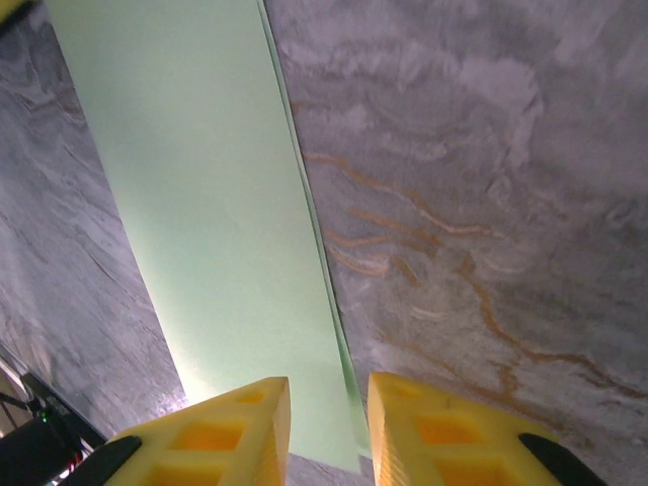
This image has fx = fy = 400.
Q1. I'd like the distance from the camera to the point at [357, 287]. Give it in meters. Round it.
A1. Depth: 0.10 m.

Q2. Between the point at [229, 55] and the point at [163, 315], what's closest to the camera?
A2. The point at [229, 55].

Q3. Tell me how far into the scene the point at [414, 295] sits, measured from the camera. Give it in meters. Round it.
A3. Its depth is about 0.09 m.

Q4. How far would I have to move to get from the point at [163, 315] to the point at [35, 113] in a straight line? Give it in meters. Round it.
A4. Around 0.11 m.

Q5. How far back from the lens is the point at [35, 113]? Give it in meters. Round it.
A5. It's about 0.18 m away.

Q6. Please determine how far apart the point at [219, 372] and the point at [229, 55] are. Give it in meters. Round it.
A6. Approximately 0.12 m.

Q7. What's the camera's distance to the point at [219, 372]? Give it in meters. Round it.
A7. 0.16 m.

